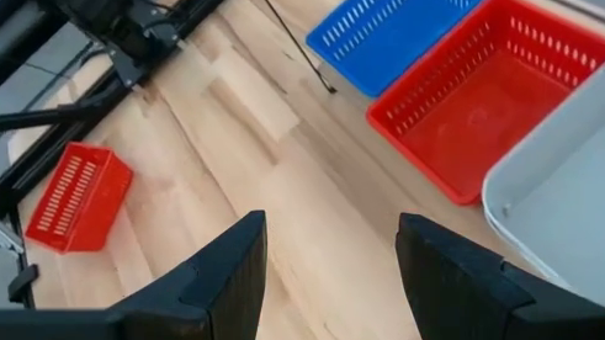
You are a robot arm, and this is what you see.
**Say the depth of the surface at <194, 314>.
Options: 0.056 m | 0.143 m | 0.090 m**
0.056 m

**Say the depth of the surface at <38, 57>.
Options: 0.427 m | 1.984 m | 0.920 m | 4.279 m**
0.920 m

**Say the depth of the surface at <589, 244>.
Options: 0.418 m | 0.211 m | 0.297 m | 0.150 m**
0.297 m

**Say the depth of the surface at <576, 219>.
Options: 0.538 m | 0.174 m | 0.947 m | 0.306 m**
0.306 m

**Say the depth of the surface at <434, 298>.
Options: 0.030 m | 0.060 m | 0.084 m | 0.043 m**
0.084 m

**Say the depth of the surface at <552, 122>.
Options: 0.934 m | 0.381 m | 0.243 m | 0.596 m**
0.243 m

